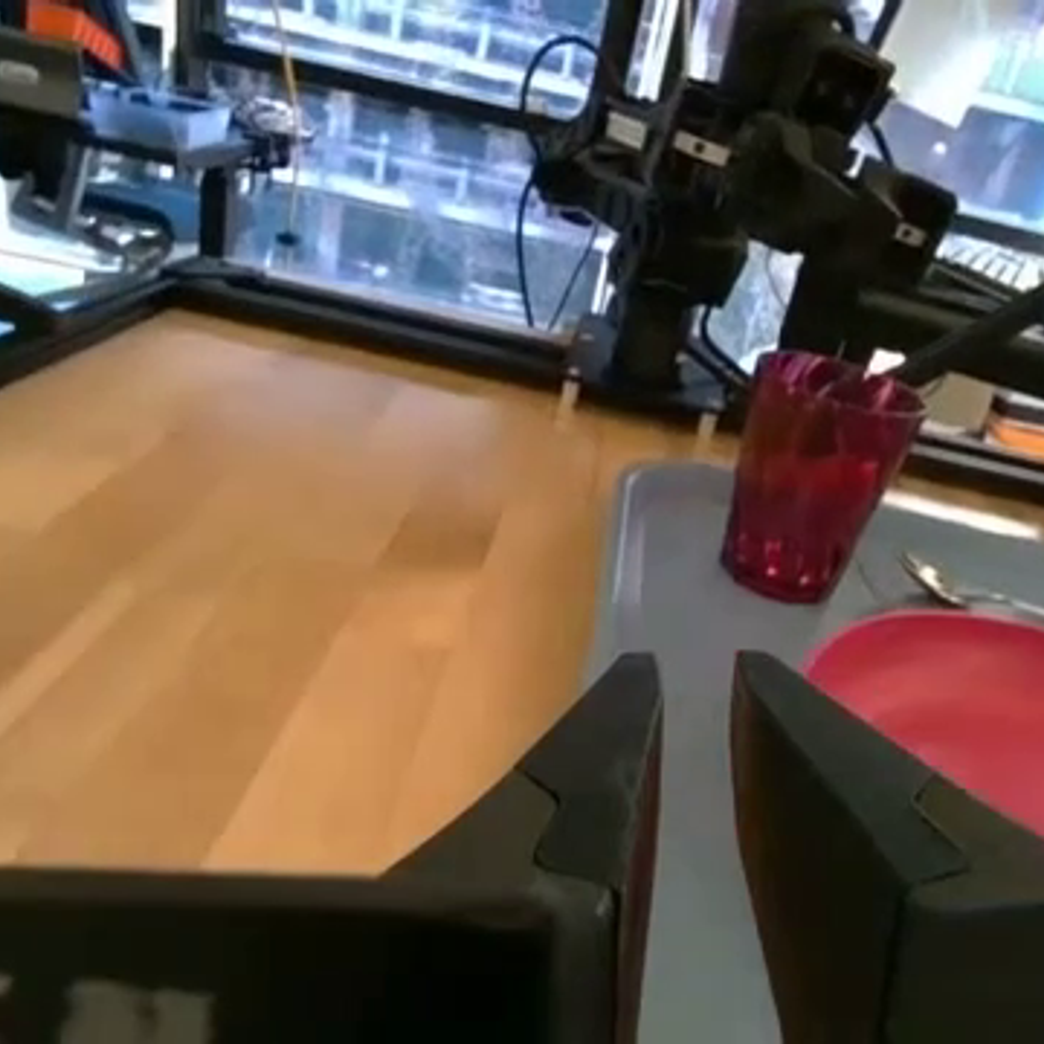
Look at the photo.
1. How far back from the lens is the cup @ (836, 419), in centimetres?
It's roughly 44.6 cm from the lens.
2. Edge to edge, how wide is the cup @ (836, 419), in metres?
About 0.073 m, judging by the image.
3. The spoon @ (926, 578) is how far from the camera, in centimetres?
54.2 cm from the camera.
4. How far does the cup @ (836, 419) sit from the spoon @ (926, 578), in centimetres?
I get 14.7 cm.
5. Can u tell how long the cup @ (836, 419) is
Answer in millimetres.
It comes to about 130 mm.
